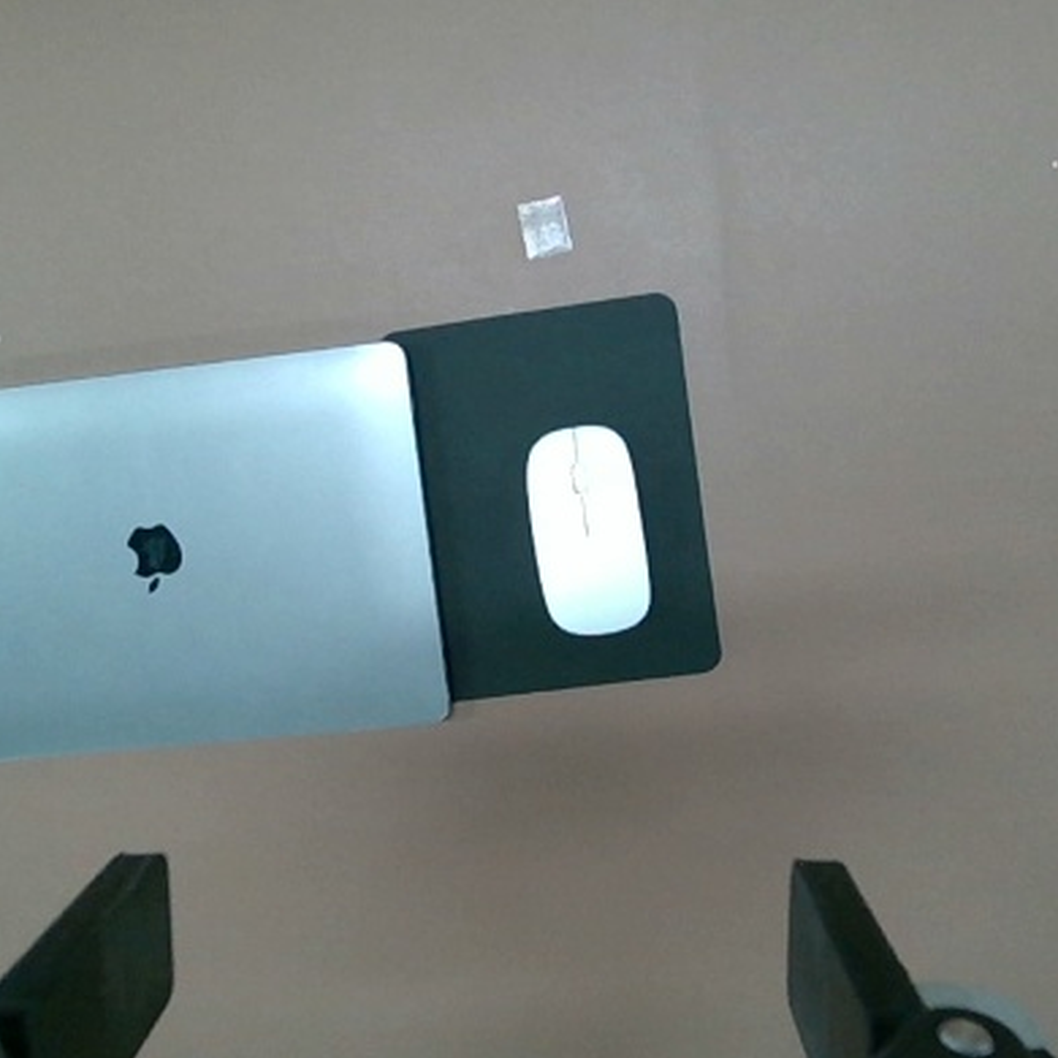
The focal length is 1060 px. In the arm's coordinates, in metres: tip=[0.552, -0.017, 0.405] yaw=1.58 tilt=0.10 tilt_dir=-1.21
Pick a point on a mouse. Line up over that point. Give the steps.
Mouse: pixel (584, 508)
Going straight down, the gripper lands at: (599, 509)
Offset right in the image ~ -0.008 m
Offset up in the image ~ 0.001 m
Image right, in the arm's axes = (cos(yaw), sin(yaw)) = (cos(1.58), sin(1.58)) = (-0.009, 1.000)
Image up, in the arm's axes = (-sin(yaw), cos(yaw)) = (-1.000, -0.009)
Move = offset right * image right + offset up * image up = -0.008 * (-0.009, 1.000) + 0.001 * (-1.000, -0.009) = (-0.001, -0.008) m
Goal = tip + move = (0.552, -0.017) + (-0.001, -0.008) = (0.551, -0.025) m
Length of the move = sqrt((-0.001)**2 + (-0.008)**2) = 0.008 m
Lined up to begin with (within 0.02 m)? 0.008 < 0.02, so yes
